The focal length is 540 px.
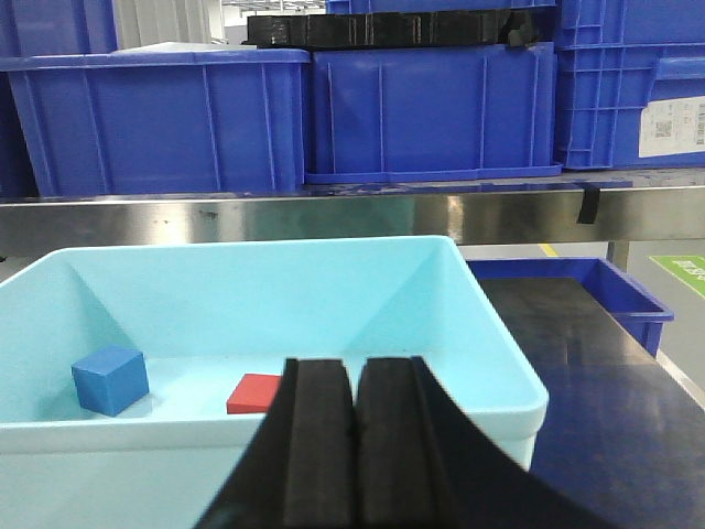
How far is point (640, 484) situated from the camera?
32.0cm

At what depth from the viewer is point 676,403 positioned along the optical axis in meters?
0.391

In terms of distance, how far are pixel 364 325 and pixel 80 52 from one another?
0.566 m

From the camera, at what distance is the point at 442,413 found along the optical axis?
0.307 ft

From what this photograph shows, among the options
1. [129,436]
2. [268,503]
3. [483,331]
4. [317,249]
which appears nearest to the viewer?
[268,503]

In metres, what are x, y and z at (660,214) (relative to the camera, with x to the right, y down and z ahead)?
(0.329, -0.035, 0.588)

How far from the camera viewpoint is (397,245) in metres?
0.435

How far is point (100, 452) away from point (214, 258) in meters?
0.224

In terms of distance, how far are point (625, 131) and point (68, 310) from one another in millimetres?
673

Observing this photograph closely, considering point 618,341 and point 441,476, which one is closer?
point 441,476

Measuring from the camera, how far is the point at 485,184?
0.619m

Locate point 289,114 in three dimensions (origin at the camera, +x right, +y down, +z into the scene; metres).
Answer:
(-0.075, -0.156, 0.641)

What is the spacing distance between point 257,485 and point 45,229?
0.621 metres

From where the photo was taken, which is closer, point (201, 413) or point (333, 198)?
point (201, 413)

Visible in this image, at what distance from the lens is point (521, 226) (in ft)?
1.941

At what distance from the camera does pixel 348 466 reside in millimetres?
81

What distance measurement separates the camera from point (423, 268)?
17.34 inches

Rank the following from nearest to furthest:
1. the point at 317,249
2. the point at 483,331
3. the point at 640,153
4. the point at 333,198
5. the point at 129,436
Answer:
the point at 129,436
the point at 483,331
the point at 317,249
the point at 333,198
the point at 640,153

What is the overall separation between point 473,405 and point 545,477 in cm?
5.8

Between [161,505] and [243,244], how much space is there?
230mm

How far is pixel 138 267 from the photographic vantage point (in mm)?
439

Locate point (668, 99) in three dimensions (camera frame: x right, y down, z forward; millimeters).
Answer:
(401, -187, 700)

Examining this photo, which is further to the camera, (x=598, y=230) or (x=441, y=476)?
(x=598, y=230)
